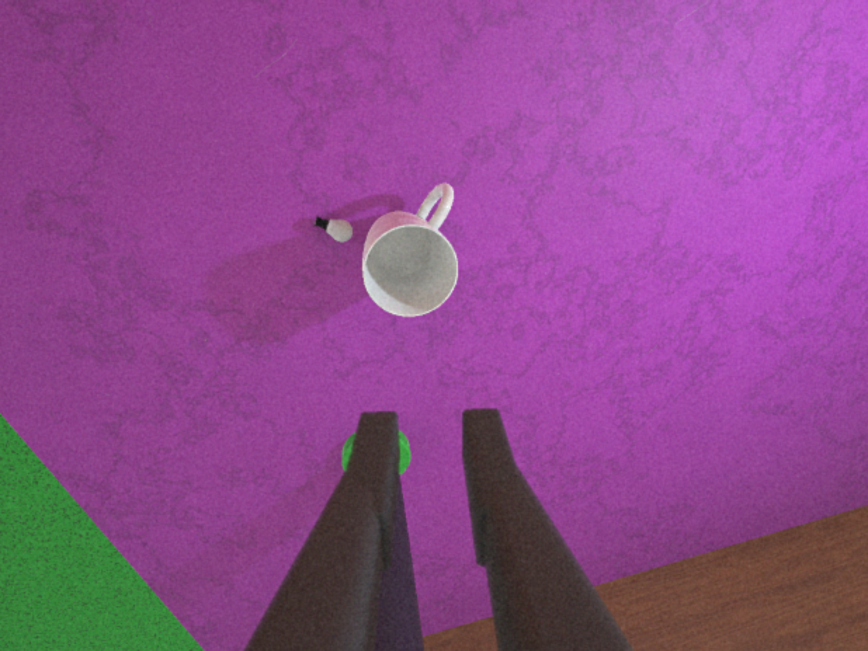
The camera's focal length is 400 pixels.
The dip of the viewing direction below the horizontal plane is 61°.
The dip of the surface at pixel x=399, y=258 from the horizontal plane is 0°.
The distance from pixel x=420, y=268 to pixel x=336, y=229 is 9 centimeters.
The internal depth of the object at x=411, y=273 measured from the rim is 9 centimeters.
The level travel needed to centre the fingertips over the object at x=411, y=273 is 6 centimeters.
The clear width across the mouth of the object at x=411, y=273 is 8 centimeters.
